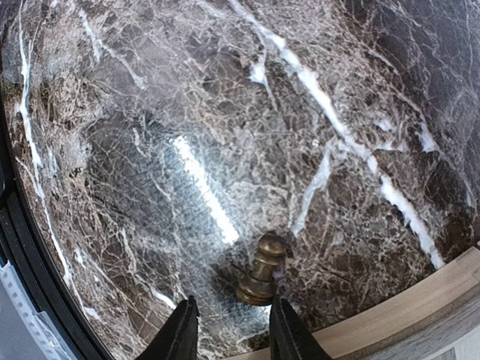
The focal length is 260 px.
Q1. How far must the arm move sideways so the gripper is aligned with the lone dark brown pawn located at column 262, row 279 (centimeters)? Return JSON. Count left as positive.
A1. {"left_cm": -1.2}

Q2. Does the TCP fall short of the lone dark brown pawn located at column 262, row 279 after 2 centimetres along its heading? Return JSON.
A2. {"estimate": false}

